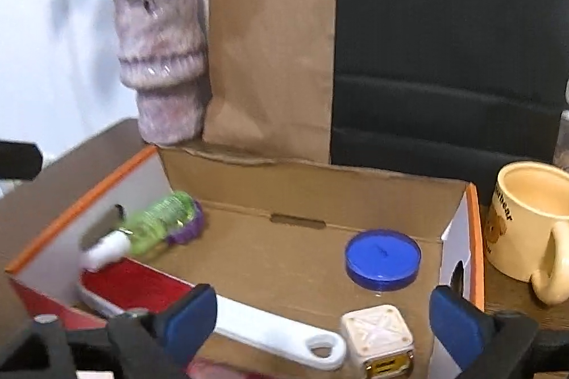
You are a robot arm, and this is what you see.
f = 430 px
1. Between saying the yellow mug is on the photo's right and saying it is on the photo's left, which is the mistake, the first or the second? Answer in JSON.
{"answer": "the second"}
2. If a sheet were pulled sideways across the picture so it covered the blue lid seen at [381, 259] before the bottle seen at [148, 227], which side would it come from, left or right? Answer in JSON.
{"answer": "right"}
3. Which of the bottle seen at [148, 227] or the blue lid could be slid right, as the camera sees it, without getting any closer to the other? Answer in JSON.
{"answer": "the blue lid"}
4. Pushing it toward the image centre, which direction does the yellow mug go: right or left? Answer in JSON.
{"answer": "left"}
